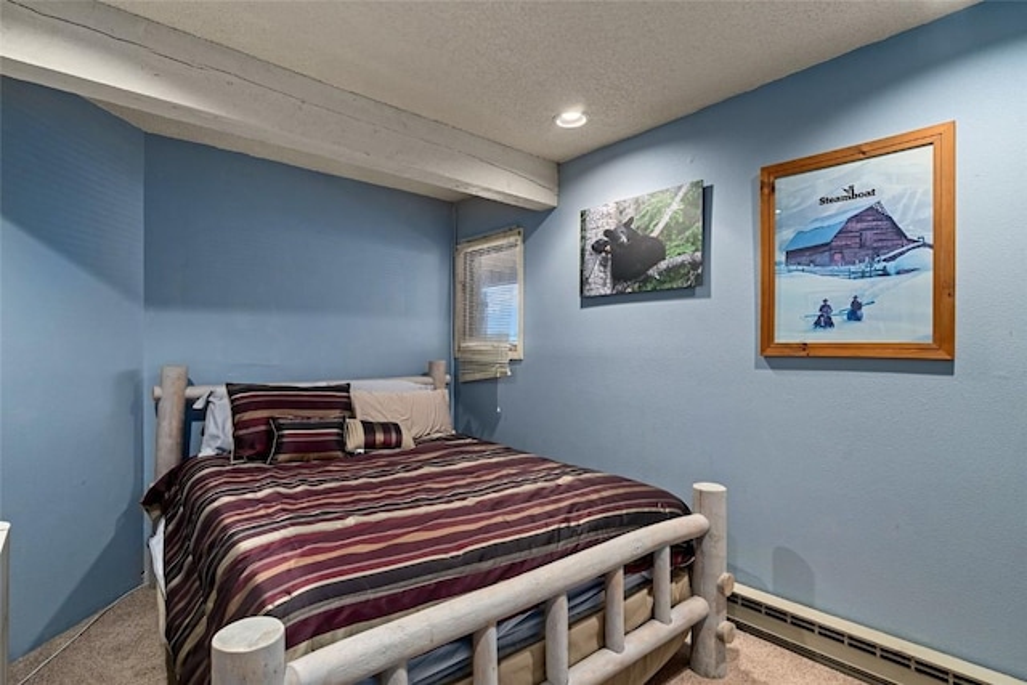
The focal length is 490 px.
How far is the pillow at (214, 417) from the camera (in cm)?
252.1
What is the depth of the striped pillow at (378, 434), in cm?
261.7
